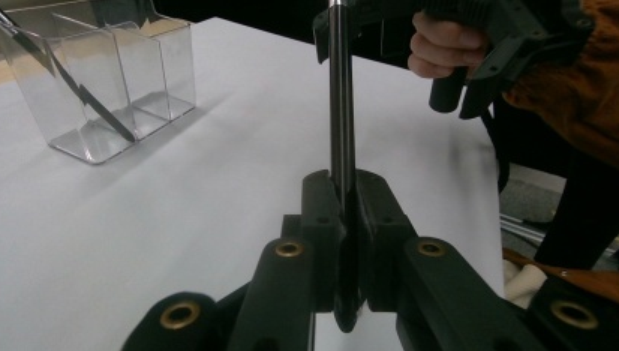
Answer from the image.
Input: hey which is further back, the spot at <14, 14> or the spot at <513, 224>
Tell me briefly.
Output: It would be the spot at <513, 224>.
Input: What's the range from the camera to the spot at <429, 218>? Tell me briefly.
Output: I'd say 10.7 inches.
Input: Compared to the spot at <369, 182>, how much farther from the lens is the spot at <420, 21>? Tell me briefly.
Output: 4.6 inches farther.
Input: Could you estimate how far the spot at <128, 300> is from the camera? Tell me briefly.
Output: It's about 7.2 inches away.
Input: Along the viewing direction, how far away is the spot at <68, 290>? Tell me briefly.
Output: About 7.2 inches from the camera.
